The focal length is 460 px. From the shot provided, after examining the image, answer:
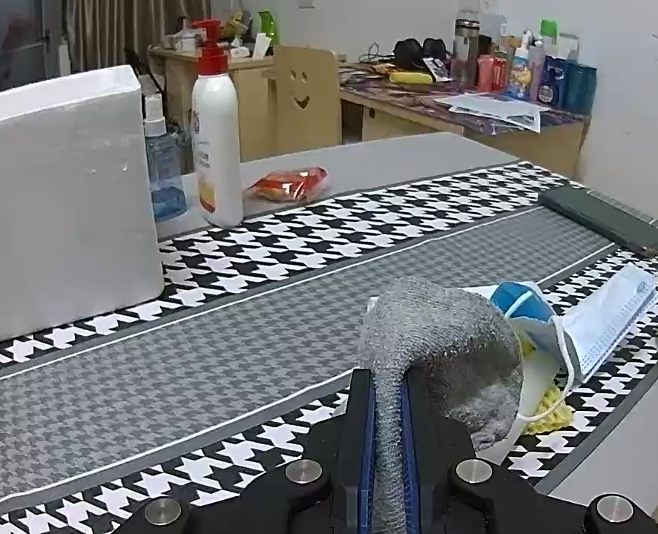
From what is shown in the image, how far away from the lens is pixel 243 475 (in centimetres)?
21.3

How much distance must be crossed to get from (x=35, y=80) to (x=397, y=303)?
4.030m

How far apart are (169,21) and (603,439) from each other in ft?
13.033

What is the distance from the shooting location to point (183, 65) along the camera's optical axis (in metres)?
2.440

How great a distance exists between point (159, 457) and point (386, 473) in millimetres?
157

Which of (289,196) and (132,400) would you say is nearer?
(132,400)

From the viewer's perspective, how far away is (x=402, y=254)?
40.2 centimetres

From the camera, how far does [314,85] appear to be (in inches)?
47.98

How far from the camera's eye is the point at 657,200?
1.010 m

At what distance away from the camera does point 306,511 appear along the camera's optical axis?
0.243ft

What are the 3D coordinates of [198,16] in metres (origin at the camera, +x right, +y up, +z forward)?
(-1.142, 2.056, 3.289)

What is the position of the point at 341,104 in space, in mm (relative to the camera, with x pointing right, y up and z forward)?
(28, 450, 1211)

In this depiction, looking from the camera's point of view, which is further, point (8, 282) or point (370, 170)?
point (370, 170)

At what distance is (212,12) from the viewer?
3.244 metres

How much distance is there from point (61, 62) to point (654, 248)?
3938 mm

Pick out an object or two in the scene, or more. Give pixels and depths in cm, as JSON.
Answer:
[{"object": "phone", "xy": [605, 219], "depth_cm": 45.1}, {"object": "blue mask", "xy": [605, 320], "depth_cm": 25.7}, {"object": "white block", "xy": [41, 201], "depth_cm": 25.9}]

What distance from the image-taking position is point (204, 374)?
0.275m

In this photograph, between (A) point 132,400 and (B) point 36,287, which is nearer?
(A) point 132,400
